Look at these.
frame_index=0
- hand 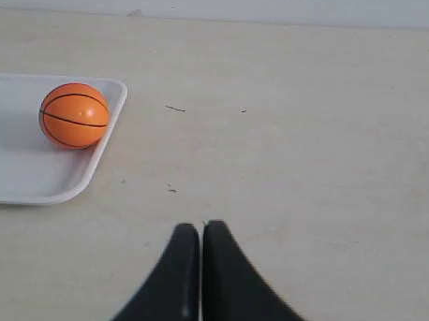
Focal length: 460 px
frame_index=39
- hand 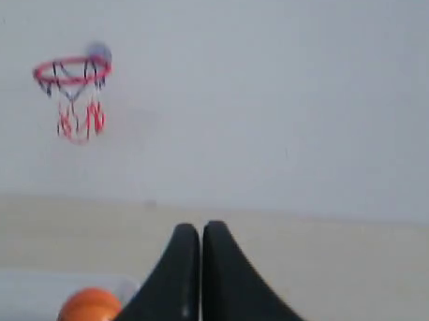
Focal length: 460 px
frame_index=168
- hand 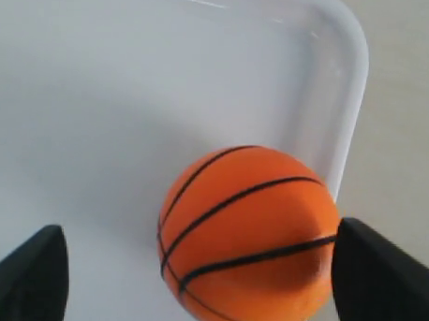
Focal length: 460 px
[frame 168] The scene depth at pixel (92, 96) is 0.193 m.
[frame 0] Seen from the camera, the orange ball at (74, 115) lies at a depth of 0.387 m.
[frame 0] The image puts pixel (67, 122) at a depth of 0.388 m.
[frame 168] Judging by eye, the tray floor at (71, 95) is 0.194 m from the camera.
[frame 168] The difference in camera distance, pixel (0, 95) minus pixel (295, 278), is 0.072 m.
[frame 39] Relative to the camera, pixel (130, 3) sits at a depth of 0.638 m.
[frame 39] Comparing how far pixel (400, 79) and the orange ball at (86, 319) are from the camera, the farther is pixel (400, 79).
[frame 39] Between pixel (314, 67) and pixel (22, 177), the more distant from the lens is pixel (22, 177).
